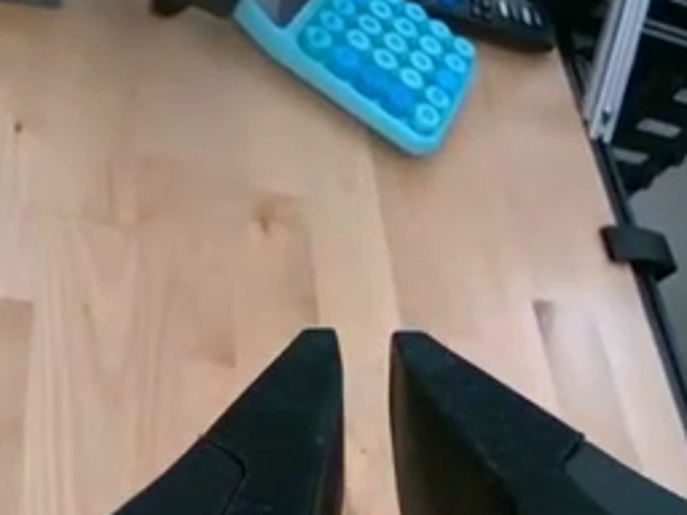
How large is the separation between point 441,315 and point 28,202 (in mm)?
223

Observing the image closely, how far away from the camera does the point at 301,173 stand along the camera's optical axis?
1.583 ft

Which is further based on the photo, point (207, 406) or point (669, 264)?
point (669, 264)

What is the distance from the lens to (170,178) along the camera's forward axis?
17.27 inches

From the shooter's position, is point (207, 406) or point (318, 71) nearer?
point (207, 406)

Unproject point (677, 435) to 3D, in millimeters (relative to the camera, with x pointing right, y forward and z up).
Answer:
(192, 517, -103)

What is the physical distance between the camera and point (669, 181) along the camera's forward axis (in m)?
2.19

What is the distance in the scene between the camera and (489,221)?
1.754 ft

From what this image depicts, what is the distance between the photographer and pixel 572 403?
0.49 m

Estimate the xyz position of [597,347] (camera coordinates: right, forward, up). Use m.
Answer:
(0.148, 0.523, -0.052)

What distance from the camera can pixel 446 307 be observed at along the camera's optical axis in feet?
1.59

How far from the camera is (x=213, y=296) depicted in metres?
0.42

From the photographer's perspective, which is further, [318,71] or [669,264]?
[669,264]

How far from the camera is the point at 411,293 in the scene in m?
0.47

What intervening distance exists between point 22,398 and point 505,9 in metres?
0.45

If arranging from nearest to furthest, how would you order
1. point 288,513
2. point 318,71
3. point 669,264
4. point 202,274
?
1. point 288,513
2. point 202,274
3. point 318,71
4. point 669,264

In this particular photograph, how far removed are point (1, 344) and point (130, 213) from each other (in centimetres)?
9.2

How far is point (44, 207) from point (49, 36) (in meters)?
0.11

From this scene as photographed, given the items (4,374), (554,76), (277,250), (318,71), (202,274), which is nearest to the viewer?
(4,374)

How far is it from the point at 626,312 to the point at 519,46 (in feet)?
0.70

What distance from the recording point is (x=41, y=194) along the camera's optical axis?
400mm

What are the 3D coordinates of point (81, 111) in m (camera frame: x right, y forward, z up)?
(-0.134, 0.434, 0.075)
